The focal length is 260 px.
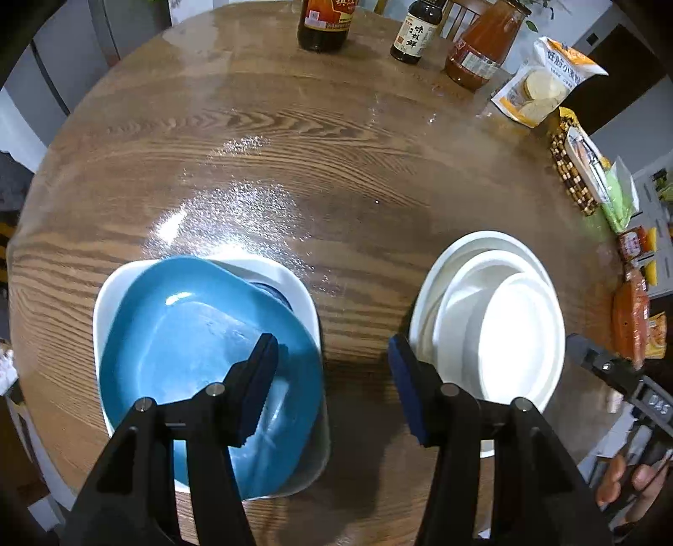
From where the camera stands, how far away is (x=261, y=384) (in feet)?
0.300

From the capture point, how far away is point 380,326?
0.170 metres

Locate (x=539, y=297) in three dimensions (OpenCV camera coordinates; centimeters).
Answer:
(12.1, 1.4, 12.0)

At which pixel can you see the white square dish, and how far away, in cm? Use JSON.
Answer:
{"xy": [292, 279], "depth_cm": 13.9}

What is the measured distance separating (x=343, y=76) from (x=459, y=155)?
156 mm

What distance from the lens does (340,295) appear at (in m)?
0.169

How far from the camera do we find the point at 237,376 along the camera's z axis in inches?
3.32

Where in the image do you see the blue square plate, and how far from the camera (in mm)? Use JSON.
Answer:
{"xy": [189, 328], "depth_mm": 129}

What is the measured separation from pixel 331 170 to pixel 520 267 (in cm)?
15.4

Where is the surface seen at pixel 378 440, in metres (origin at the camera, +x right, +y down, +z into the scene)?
(0.028, 0.114, 0.149)

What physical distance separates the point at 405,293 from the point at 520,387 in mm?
104

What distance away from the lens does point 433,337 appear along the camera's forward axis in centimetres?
11.8

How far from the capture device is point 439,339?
4.68 inches

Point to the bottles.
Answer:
[414,33]

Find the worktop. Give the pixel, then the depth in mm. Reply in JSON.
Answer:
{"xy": [294, 139], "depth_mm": 192}

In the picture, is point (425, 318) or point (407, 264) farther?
point (407, 264)

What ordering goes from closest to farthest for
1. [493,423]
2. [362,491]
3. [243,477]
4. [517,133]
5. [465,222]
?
[493,423] → [243,477] → [362,491] → [465,222] → [517,133]

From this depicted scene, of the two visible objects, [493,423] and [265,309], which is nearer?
[493,423]

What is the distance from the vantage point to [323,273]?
0.170m

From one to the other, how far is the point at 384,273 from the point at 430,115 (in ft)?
0.661

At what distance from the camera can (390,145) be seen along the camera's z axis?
0.693 ft
